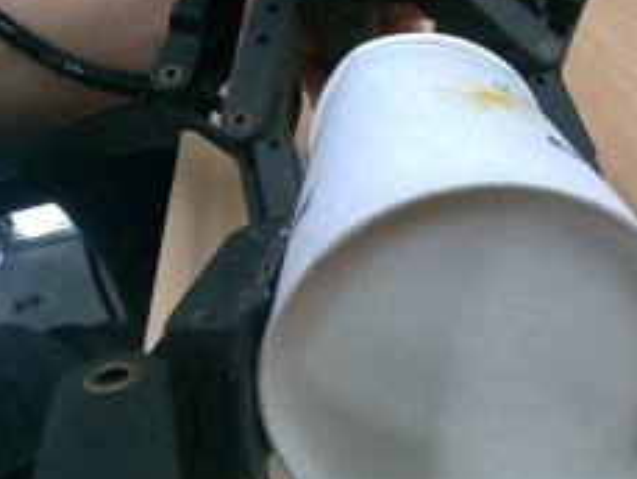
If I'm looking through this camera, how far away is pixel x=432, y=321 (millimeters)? 69 mm.
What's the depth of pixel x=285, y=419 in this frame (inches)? 3 in.
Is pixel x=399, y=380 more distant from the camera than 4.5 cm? Yes.
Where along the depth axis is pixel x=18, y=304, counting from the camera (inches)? 52 in.
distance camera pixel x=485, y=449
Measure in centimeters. 7 cm.
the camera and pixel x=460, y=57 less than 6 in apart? Yes.
